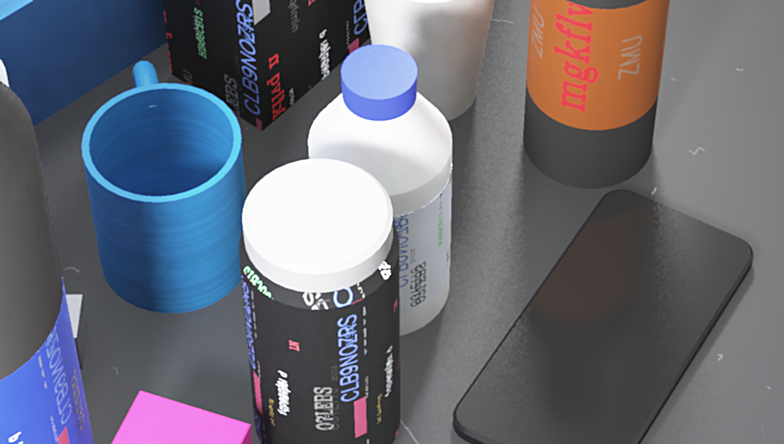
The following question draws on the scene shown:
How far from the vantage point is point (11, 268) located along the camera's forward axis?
29.72 inches

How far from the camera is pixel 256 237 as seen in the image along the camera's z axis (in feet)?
2.783

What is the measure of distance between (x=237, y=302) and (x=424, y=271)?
0.091 m

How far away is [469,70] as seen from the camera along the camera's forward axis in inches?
41.31

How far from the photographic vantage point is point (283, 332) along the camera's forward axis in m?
0.868

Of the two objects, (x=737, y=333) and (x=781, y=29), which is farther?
(x=781, y=29)

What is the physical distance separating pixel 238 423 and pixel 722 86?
325mm

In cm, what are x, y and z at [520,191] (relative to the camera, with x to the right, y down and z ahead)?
(5.8, -1.4, 104.4)

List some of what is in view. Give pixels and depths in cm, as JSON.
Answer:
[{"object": "phone", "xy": [606, 329], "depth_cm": 98.3}, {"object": "mug", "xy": [166, 159], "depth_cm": 101.9}]

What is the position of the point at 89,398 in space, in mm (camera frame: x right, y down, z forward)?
(-128, 75, 972)

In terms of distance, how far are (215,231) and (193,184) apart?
2.57 inches

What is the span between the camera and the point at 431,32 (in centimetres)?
101.4

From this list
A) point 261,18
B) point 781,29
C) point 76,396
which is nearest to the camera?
point 76,396

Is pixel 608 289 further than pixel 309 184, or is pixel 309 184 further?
pixel 608 289

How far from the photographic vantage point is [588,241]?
3.328ft

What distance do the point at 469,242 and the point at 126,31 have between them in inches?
7.69

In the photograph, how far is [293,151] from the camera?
1061mm

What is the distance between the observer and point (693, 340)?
97.9 centimetres
